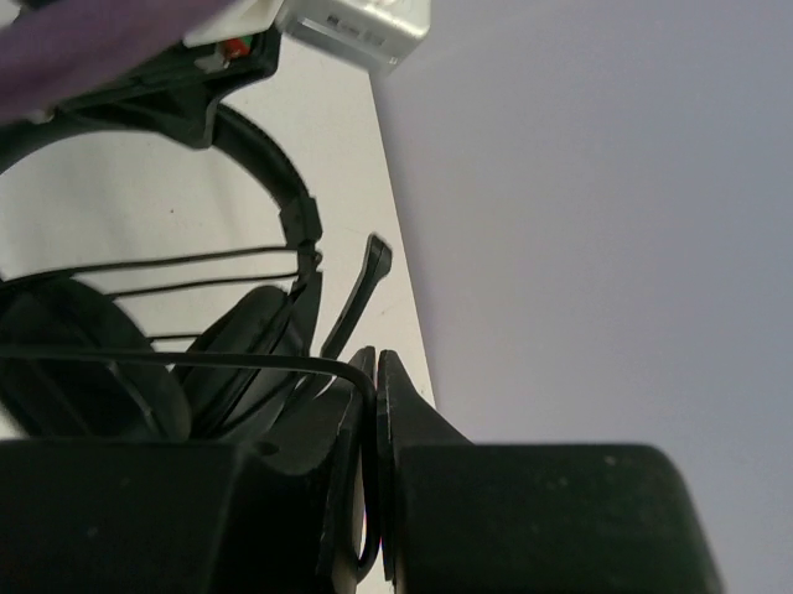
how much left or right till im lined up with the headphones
Left by 5.0 inches
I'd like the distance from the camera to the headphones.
7.4 inches
